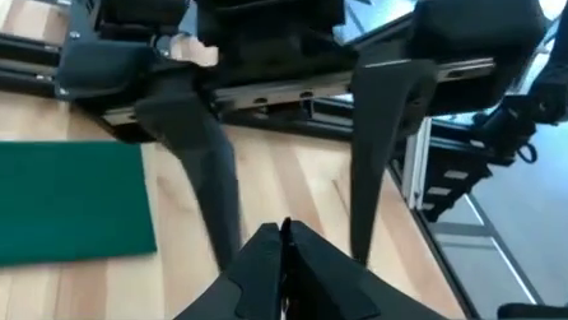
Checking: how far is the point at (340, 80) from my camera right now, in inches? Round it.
7in.

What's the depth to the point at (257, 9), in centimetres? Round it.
16cm.

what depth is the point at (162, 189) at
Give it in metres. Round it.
0.39m.

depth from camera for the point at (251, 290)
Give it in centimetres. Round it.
7cm.

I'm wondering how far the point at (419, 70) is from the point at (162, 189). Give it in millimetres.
294mm.

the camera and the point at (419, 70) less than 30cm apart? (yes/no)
Yes.

